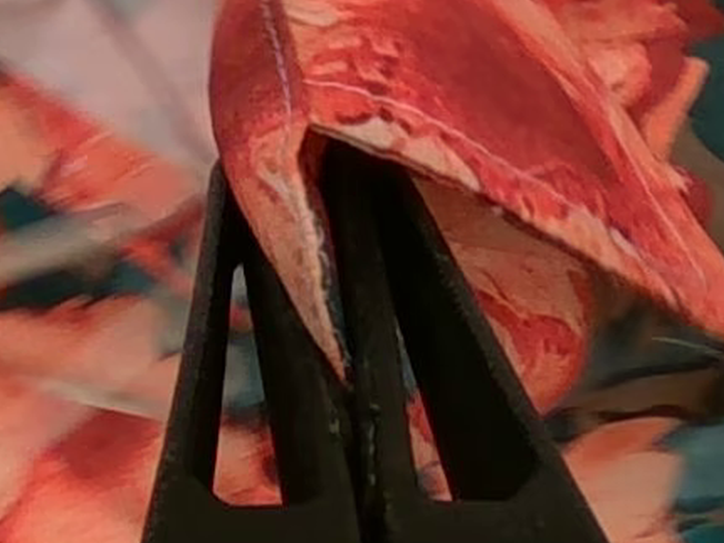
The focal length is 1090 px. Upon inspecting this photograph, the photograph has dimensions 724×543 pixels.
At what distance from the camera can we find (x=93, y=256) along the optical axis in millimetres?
308

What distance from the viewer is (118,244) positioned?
30.7 cm

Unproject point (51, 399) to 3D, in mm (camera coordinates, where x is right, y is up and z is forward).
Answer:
(-91, -38, 310)

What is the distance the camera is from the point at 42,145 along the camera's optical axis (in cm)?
31.0

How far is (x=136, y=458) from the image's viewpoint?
12.01 inches

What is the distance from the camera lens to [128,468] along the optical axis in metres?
0.305

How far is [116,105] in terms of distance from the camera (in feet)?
1.004

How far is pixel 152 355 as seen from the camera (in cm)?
30.2

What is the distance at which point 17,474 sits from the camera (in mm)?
313

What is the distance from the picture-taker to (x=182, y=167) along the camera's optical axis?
29.8 centimetres
